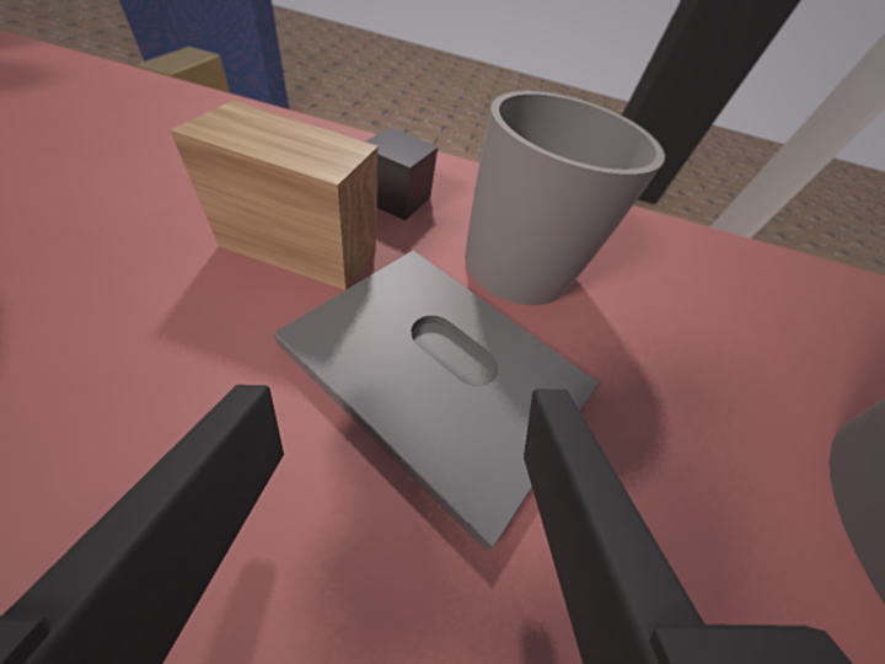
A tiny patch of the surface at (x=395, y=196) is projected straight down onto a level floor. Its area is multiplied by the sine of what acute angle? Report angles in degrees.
Approx. 0°
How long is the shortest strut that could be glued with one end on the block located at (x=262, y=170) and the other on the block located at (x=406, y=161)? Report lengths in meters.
Approx. 0.031 meters
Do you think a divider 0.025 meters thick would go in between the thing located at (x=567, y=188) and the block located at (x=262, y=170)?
Yes
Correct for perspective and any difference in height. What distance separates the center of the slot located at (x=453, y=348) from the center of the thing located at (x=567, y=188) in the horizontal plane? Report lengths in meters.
Approx. 0.081 meters
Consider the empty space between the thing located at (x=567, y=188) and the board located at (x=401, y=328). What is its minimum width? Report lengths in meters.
Approx. 0.014 meters
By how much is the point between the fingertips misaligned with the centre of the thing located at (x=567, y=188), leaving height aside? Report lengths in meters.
Approx. 0.130 meters
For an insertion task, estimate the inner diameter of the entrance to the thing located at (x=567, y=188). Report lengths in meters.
Approx. 0.067 meters
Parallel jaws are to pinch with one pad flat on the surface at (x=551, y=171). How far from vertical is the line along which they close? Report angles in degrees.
Approx. 89°
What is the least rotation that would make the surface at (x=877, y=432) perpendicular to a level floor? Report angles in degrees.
Approx. 9°
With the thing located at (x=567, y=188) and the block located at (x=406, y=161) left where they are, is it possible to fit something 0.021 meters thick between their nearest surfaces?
Yes
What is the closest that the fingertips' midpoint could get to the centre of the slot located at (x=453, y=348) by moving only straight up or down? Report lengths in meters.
Approx. 0.050 meters
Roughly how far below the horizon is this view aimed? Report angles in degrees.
Approx. 51°
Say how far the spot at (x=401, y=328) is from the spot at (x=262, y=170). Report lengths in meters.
Approx. 0.080 meters
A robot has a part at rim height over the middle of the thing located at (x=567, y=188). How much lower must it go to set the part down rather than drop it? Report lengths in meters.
Approx. 0.069 meters
